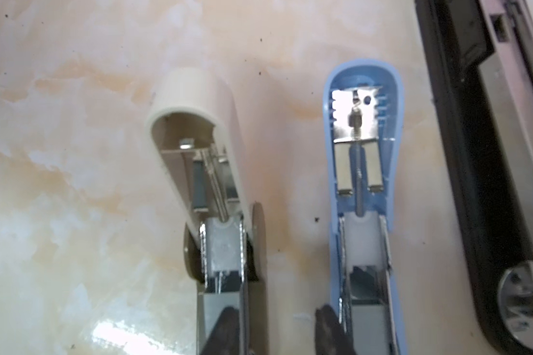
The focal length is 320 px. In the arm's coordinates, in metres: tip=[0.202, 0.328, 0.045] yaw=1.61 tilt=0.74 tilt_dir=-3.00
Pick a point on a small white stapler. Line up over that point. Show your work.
Small white stapler: at (211, 211)
Going straight down, the gripper lands at: (280, 299)
Gap right in the picture ≈ -0.023 m
Gap up in the picture ≈ 0.031 m
Picture right, in the arm's axes = (cos(yaw), sin(yaw)) = (cos(1.61), sin(1.61)) = (-0.039, 0.999)
Picture up, in the arm's axes = (-sin(yaw), cos(yaw)) = (-0.999, -0.039)
Move = gap right * picture right + gap up * picture up = -0.023 * (-0.039, 0.999) + 0.031 * (-0.999, -0.039) = (-0.030, -0.024) m
New position = tip + move = (0.202, 0.328) + (-0.030, -0.024) = (0.172, 0.304) m
Length of the move = sqrt((-0.030)^2 + (-0.024)^2) = 0.038 m
Lined up to begin with (within 0.02 m)? 0.038 >= 0.02, so no
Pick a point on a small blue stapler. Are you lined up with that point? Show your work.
Small blue stapler: at (363, 211)
Going straight down, the gripper lands at: (280, 299)
Gap right in the picture ≈ 0.032 m
Gap up in the picture ≈ 0.032 m
Picture right, in the arm's axes = (cos(yaw), sin(yaw)) = (cos(1.61), sin(1.61)) = (-0.039, 0.999)
Picture up, in the arm's axes = (-sin(yaw), cos(yaw)) = (-0.999, -0.039)
Move = gap right * picture right + gap up * picture up = 0.032 * (-0.039, 0.999) + 0.032 * (-0.999, -0.039) = (-0.033, 0.031) m
New position = tip + move = (0.202, 0.328) + (-0.033, 0.031) = (0.169, 0.359) m
Length of the move = sqrt((-0.033)^2 + 0.031^2) = 0.045 m
Lined up (within 0.02 m)? 0.045 >= 0.02, so no
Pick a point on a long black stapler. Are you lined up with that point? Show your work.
Long black stapler: at (516, 151)
Going straight down, the gripper lands at: (280, 299)
Gap right in the picture ≈ 0.086 m
Gap up in the picture ≈ 0.051 m
Picture right, in the arm's axes = (cos(yaw), sin(yaw)) = (cos(1.61), sin(1.61)) = (-0.039, 0.999)
Picture up, in the arm's axes = (-sin(yaw), cos(yaw)) = (-0.999, -0.039)
Move = gap right * picture right + gap up * picture up = 0.086 * (-0.039, 0.999) + 0.051 * (-0.999, -0.039) = (-0.054, 0.084) m
New position = tip + move = (0.202, 0.328) + (-0.054, 0.084) = (0.148, 0.412) m
Length of the move = sqrt((-0.054)^2 + 0.084^2) = 0.100 m
Lined up (within 0.02 m)? 0.100 >= 0.02, so no
